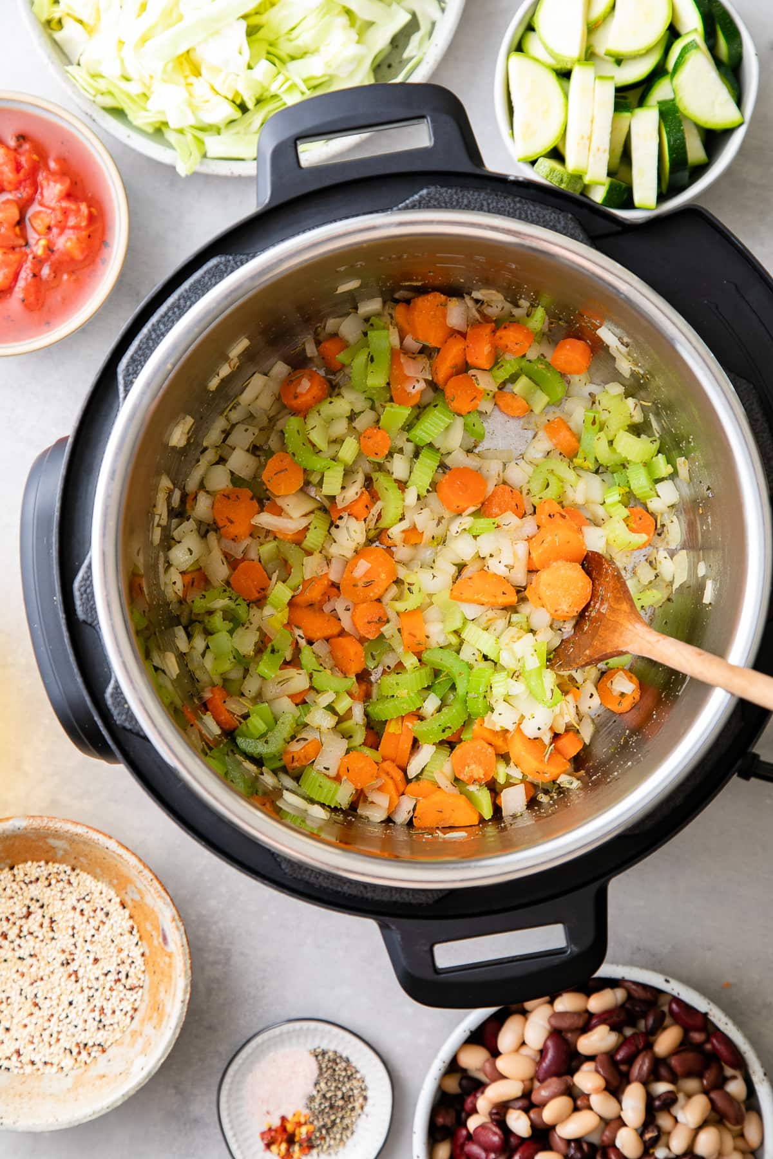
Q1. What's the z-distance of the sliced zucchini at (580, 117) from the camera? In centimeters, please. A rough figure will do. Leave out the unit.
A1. 52

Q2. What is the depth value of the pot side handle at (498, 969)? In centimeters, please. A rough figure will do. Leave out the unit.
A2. 48

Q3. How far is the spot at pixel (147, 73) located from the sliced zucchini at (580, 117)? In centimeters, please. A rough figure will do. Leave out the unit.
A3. 18

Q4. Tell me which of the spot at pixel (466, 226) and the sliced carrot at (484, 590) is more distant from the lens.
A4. sliced carrot at (484, 590)

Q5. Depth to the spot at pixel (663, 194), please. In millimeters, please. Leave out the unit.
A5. 532

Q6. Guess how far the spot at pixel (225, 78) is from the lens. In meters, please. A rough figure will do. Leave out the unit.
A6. 0.54

